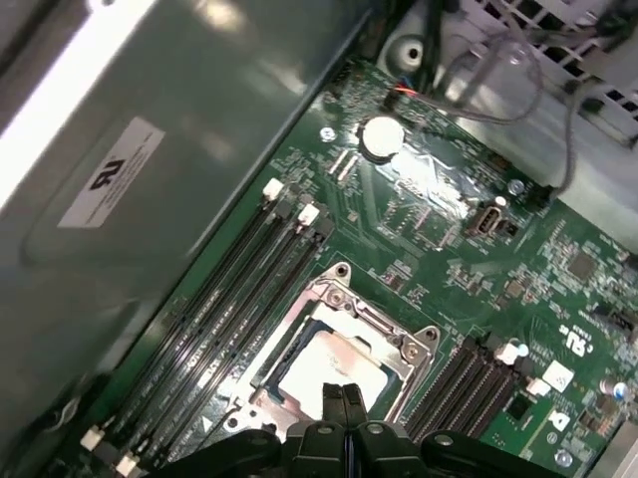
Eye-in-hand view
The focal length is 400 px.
What is the distance between the camera and the green board at (530, 286) in inches? Just the number.

7.9

Jaw opening for the chip at (583, 264) in inches? Just the number.

0.5

Can you estimate how far the green board at (530, 286) is from the chip at (583, 264) in inches? Just the number.

1.2

distance camera the chip at (583, 264)
(Unit: inches) Just the number.

8.0

